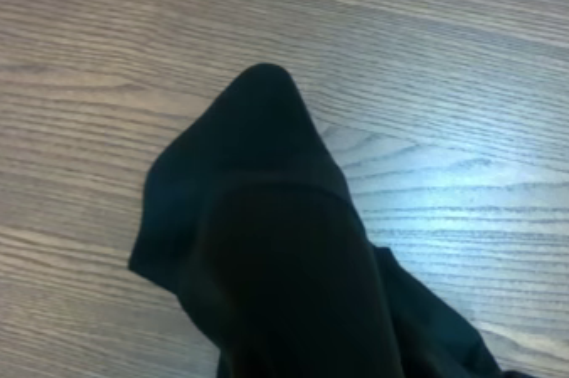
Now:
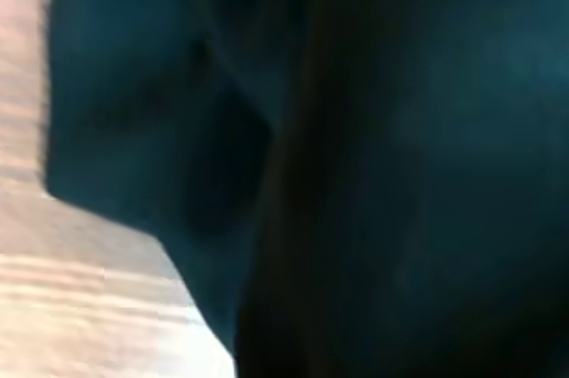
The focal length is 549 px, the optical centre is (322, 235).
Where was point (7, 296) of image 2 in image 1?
[77, 272]
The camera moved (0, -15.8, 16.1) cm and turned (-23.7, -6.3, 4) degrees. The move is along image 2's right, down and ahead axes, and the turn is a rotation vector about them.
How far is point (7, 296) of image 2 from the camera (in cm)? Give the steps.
Match in image 1: (77, 272)
Lens distortion: small
Without the rotation = (77, 272) rotated by (23.7, 6.3, -4) degrees = (131, 56)
Parallax in y = 56 − 296 = -240 px
Pixels from centre = 56 − 235 = -179 px
Depth = (focal length × move down − pixels from centre × move ahead) ÷ parallax = (549 × (-15.8) − (-179) × 16.1) ÷ (-240) = (-8674.2 − (-2881.9)) ÷ (-240) = -5792.3 ÷ (-240) = 24.1 cm
